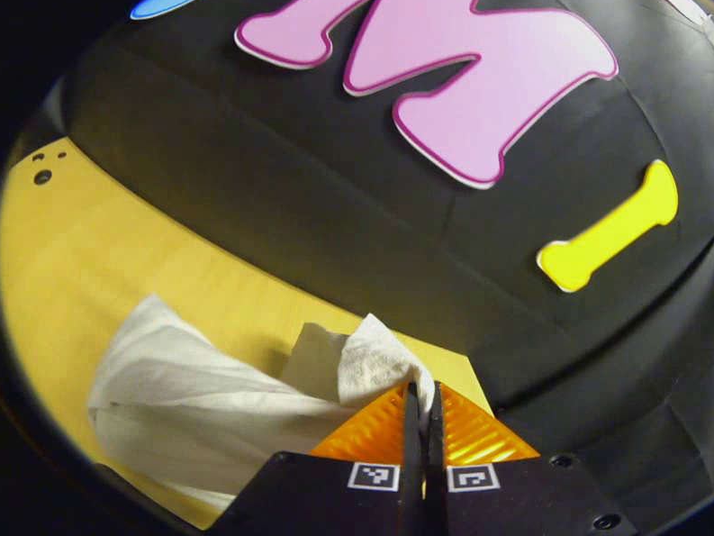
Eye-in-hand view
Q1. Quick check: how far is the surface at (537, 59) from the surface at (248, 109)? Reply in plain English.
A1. The segment joining the surface at (537, 59) and the surface at (248, 109) has a length of 295 mm.

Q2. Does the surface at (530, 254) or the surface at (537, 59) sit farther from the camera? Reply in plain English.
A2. Of the surface at (530, 254) and the surface at (537, 59), the one sitting further away is the surface at (530, 254).

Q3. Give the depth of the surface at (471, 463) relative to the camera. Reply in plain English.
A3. In this image, the depth of the surface at (471, 463) is roughly 62 mm.

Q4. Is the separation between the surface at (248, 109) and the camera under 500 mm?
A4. yes

